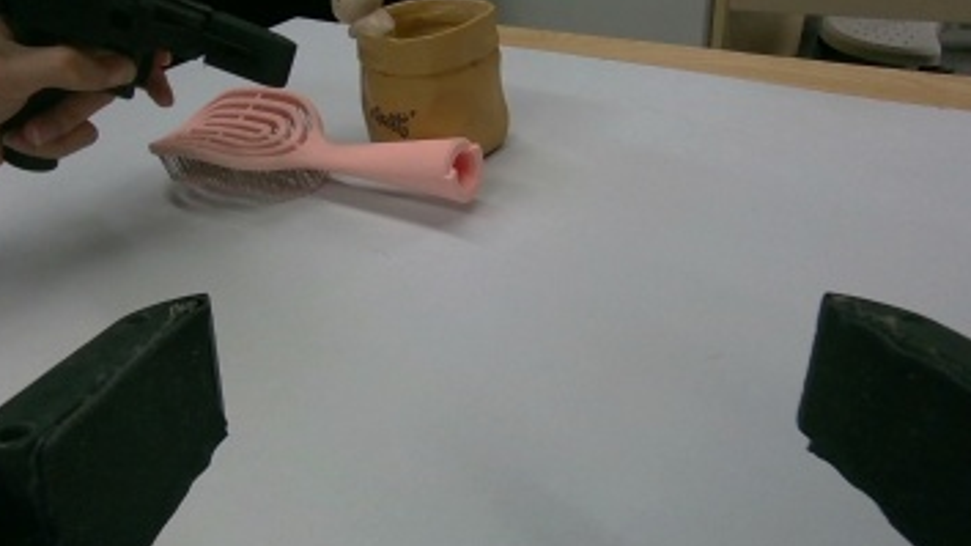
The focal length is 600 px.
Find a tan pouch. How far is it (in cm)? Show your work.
Location: (432, 86)
Endpoints: (363, 82), (500, 71)
Span in the image = sqrt((500 - 363)^2 + (82 - 71)^2) = 137 px
Physical span: about 7.3 cm
Depth = focal length * physical span / span in the image = 600 * 7.3 / 137 = 32.0 cm
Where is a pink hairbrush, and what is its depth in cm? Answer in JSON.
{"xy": [250, 149], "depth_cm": 33.6}
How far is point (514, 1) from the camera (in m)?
1.54
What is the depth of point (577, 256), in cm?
25.8
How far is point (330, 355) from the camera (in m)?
0.23
